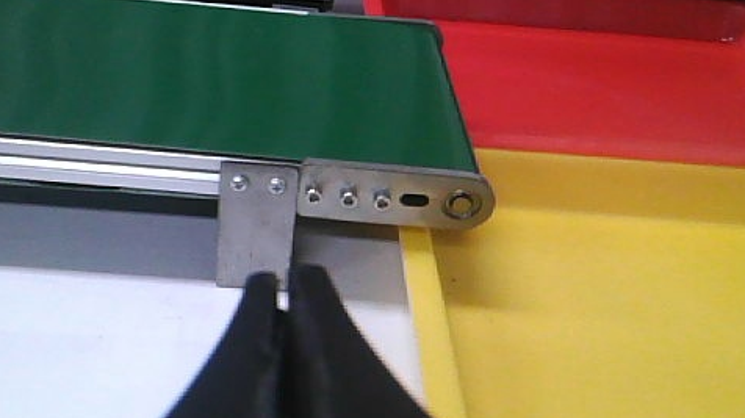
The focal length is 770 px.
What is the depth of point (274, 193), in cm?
32.3
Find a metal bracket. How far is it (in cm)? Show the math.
Pixel: (259, 193)
Endpoints: (219, 223), (293, 225)
Size in the image = √((293 - 219)² + (225 - 223)²) = 74 px
Physical size ≈ 3.2 cm
Depth = focal length × physical size / size in the image = 770 × 3.2 / 74 = 33.3 cm
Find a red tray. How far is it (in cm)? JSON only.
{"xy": [561, 68], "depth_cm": 56.2}
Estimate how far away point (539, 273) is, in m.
0.369
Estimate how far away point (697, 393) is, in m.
0.314
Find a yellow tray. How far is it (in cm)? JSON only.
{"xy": [603, 326], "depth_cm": 34.2}
